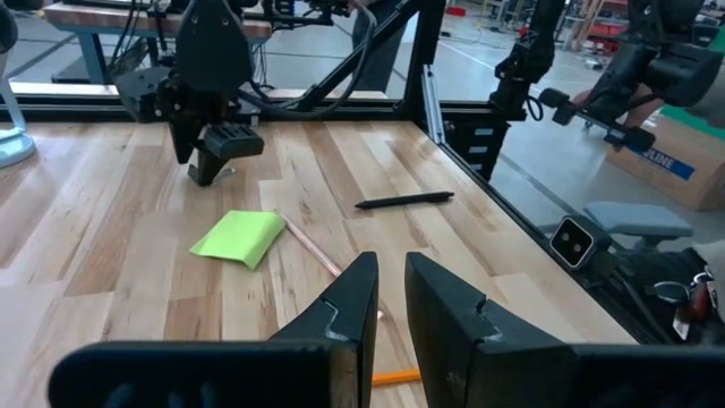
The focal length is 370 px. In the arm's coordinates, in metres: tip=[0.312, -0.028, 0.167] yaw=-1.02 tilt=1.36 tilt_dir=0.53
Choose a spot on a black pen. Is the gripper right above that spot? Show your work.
Black pen: pixel (428, 197)
Going straight down, the gripper lands: below the picture
Error right in the picture ~ 0.092 m
Error up in the picture ~ 0.345 m
Picture right, in the arm's axes = (cos(yaw), sin(yaw)) = (cos(-1.02), sin(-1.02)) = (0.523, -0.852)
Picture up, in the arm's axes = (-sin(yaw), cos(yaw)) = (0.852, 0.523)
Move = error right * picture right + error up * picture up = 0.092 * (0.523, -0.852) + 0.345 * (0.852, 0.523) = (0.342, 0.102) m
Goal = tip + move = (0.312, -0.028) + (0.342, 0.102) = (0.654, 0.074) m
Distance to move = sqrt(0.342**2 + 0.102**2) = 0.357 m
Lined up (within 0.02 m)? 0.357 >= 0.02, so no
